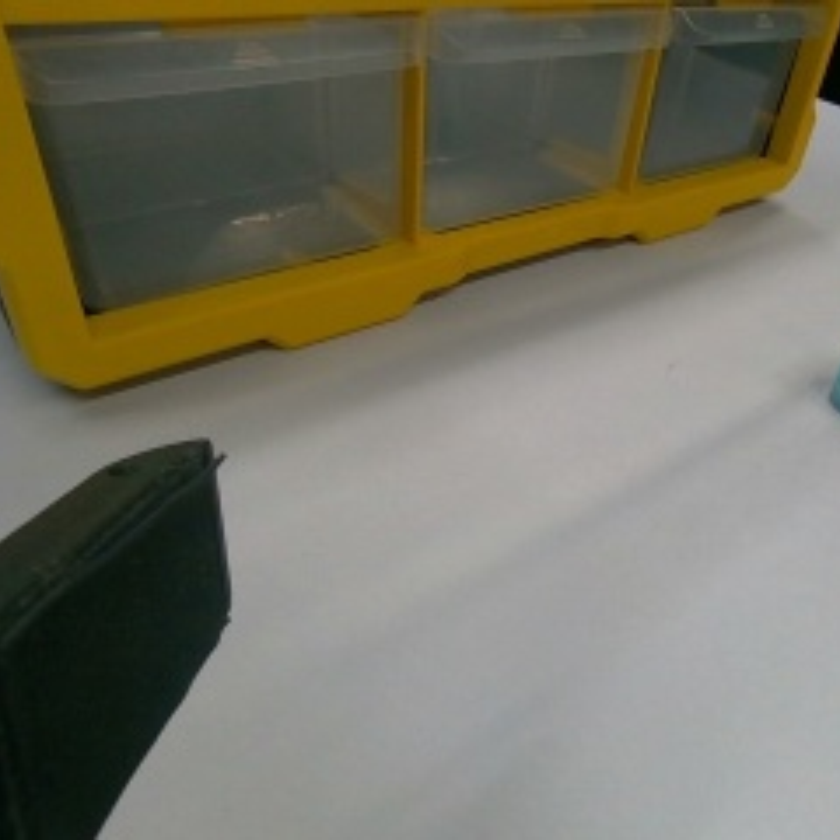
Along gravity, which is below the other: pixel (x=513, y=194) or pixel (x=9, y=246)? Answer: Pixel (x=513, y=194)
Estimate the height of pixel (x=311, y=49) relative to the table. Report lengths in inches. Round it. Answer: 4 inches
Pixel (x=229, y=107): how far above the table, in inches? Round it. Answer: 3 inches
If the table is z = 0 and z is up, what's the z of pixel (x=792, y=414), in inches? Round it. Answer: 0 inches
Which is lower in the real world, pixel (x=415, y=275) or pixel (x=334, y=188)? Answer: Pixel (x=415, y=275)
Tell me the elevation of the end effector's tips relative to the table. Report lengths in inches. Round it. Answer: 3 inches
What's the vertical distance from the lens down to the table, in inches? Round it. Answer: 6 inches
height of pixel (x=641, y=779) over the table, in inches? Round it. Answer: 0 inches
